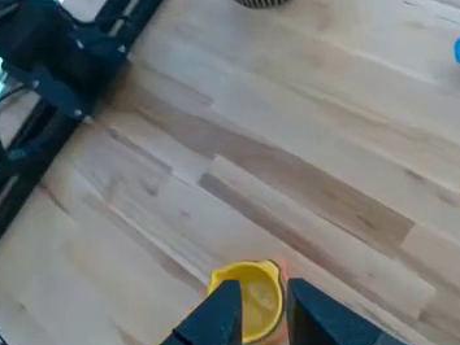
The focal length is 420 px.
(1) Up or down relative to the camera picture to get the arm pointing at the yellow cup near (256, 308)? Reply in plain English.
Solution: As shown by the wrist cam, the gripper reaches the yellow cup near (256, 308) in aim by moving down.
